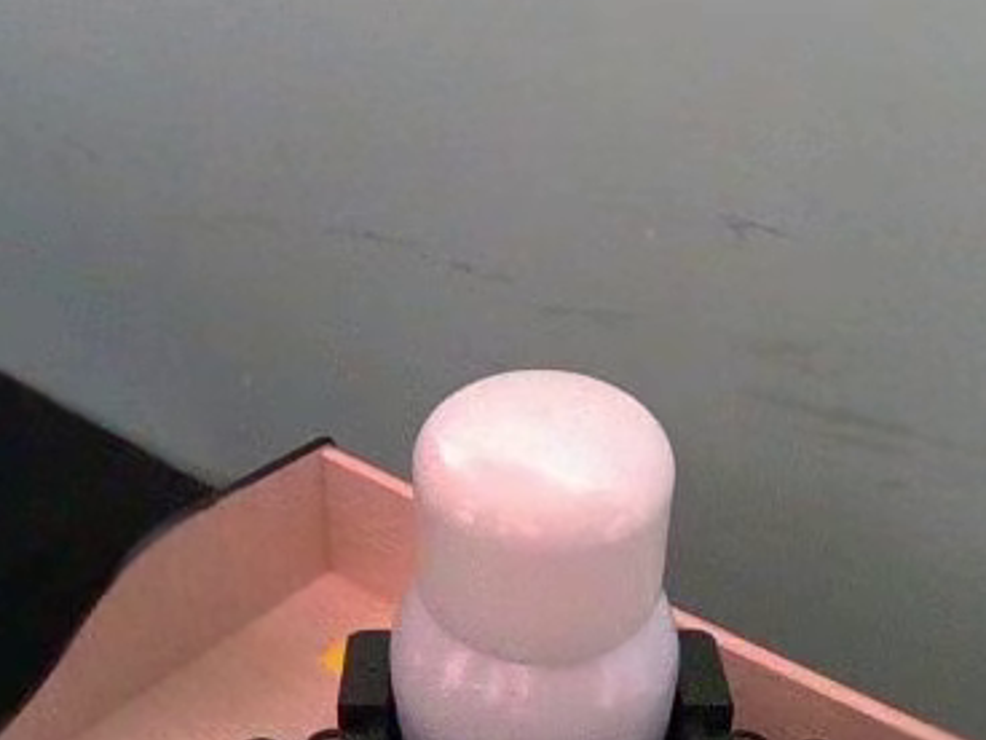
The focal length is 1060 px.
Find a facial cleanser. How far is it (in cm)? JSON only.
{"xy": [537, 693], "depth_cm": 13.4}
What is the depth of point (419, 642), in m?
0.142
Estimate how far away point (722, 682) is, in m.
0.148
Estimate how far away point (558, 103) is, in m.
0.380
